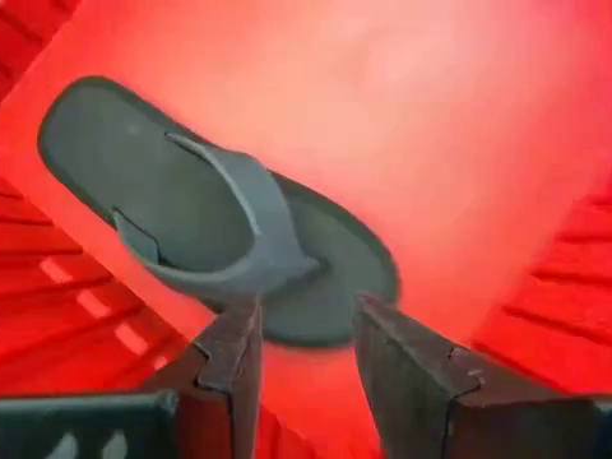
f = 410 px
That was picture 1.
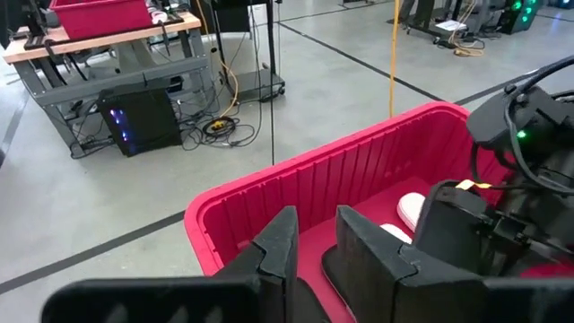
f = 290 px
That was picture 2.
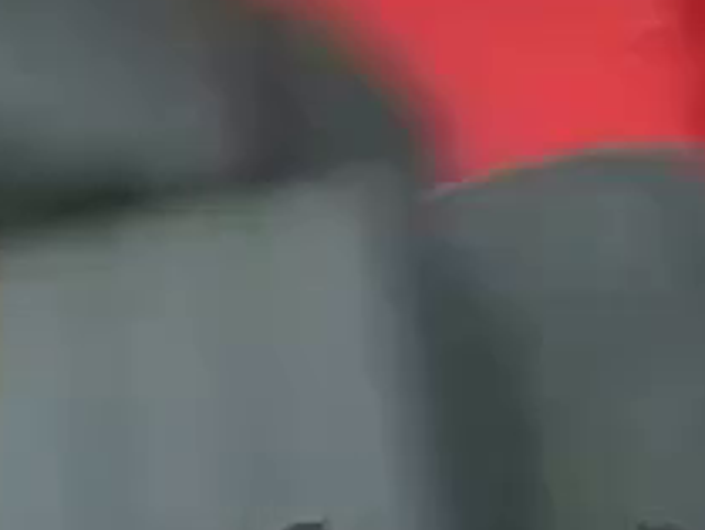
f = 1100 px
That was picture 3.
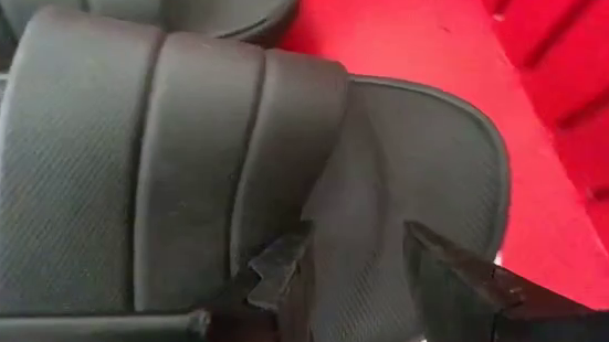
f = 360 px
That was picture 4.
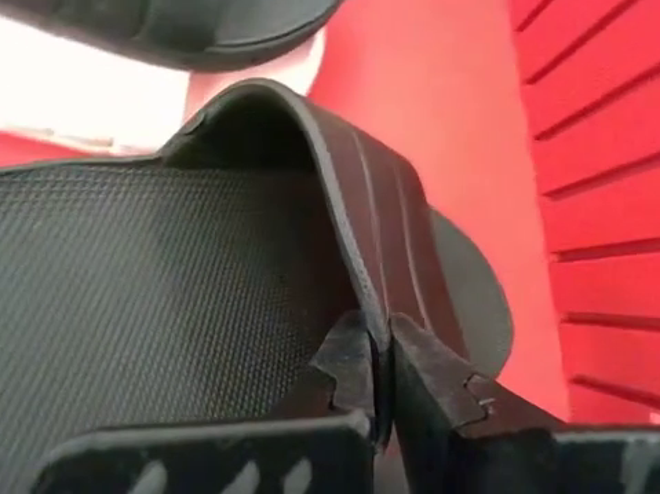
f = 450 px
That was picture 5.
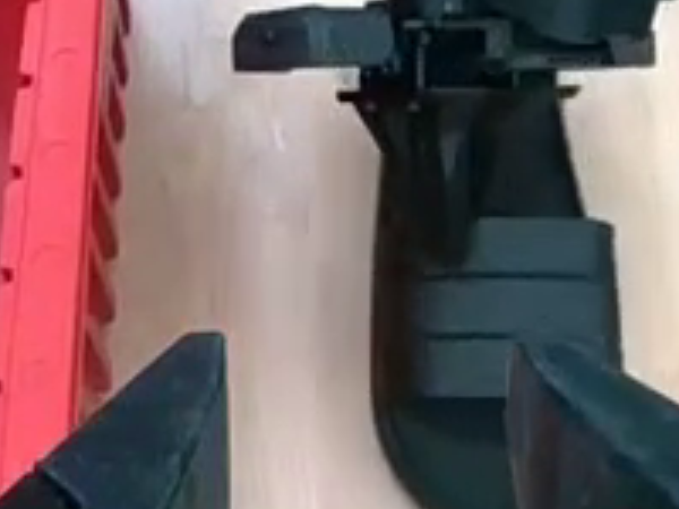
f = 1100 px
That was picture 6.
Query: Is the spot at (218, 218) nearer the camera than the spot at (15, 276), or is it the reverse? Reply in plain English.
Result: The spot at (15, 276) is nearer.
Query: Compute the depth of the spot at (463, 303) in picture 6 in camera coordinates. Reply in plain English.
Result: I'd say 437 mm.
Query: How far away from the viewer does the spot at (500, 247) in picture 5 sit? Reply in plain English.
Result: About 239 mm from the camera.
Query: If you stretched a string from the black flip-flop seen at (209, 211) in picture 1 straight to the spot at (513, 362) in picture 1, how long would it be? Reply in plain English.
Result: It's about 207 mm.
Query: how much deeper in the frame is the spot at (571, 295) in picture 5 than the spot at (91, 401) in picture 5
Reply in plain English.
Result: Just about 82 mm.
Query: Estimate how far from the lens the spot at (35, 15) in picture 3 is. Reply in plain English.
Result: Its depth is about 210 mm.
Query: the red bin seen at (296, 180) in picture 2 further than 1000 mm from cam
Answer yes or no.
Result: no
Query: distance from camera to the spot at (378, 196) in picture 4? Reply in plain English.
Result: Depth: 110 mm.
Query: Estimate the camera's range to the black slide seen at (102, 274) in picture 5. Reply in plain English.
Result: I'd estimate 146 mm.
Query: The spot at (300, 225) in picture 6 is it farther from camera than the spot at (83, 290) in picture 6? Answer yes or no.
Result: yes
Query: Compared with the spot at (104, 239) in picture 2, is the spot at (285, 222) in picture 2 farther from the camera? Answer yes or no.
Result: no
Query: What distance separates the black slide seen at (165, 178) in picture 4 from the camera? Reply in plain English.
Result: Approximately 83 mm.
